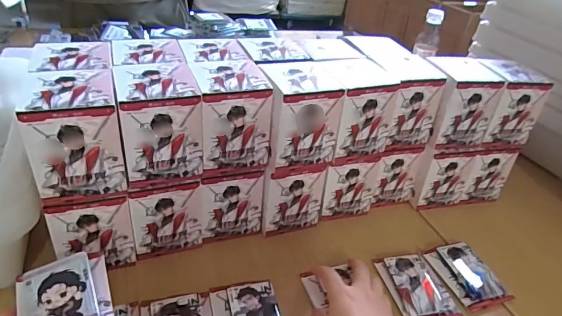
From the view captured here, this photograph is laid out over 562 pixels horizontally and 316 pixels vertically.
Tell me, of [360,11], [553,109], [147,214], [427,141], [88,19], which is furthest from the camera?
[360,11]

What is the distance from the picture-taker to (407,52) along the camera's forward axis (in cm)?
60.6

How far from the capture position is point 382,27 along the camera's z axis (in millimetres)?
1390

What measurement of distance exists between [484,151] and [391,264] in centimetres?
24.8

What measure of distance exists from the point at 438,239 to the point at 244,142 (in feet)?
1.10

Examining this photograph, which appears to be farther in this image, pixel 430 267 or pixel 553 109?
pixel 553 109

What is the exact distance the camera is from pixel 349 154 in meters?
0.54

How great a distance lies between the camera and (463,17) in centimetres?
107.2

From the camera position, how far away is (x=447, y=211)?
0.71 metres

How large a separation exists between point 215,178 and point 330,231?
198mm

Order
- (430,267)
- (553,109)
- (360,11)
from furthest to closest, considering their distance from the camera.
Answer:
1. (360,11)
2. (553,109)
3. (430,267)

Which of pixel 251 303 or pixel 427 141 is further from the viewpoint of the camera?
pixel 427 141

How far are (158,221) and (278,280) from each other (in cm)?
16.3

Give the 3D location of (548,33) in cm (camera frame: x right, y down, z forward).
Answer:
(49.3, -22.9, 72.7)

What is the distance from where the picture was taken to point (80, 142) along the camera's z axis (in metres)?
0.41

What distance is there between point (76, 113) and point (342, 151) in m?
0.31

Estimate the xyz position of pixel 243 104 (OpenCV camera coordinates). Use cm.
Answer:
(-4.2, -5.9, 45.6)

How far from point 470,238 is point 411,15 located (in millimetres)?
861

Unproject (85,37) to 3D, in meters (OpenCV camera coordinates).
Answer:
(-0.567, -0.350, 1.212)

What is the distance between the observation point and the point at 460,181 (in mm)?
638

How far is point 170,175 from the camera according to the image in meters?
0.47

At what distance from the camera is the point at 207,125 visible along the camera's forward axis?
17.82 inches

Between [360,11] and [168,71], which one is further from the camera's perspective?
[360,11]
